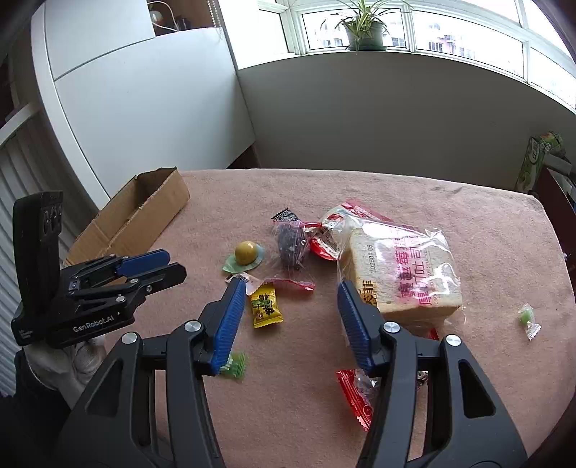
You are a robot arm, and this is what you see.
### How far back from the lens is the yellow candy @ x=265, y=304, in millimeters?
about 197 millimeters

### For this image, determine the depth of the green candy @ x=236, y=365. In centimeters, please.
about 16.2 centimeters

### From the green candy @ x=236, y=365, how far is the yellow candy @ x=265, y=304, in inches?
about 2.5 inches

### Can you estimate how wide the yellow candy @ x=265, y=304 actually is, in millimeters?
about 25 millimeters

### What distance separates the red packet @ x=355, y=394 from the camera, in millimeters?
about 120 millimeters

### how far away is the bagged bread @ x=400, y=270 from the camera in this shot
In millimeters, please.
about 150 millimeters

